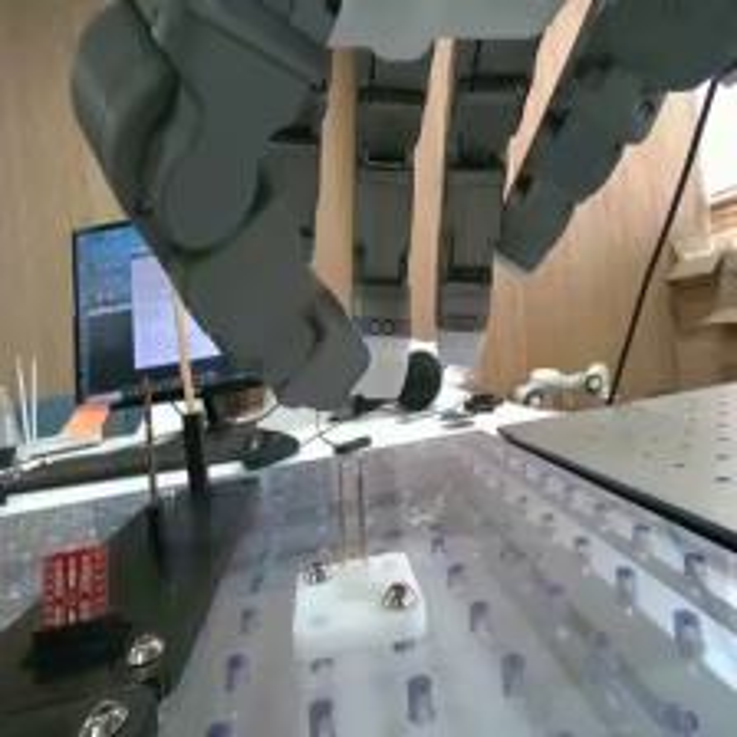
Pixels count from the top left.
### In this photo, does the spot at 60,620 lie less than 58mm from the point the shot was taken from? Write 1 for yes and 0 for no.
0

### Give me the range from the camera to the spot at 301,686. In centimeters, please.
about 12.0cm

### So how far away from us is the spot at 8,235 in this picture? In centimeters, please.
about 258.2cm

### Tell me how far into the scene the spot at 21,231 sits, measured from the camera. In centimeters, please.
about 259.1cm

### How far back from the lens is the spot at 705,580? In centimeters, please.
about 13.7cm

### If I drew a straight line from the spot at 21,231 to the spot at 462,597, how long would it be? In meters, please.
about 3.267m

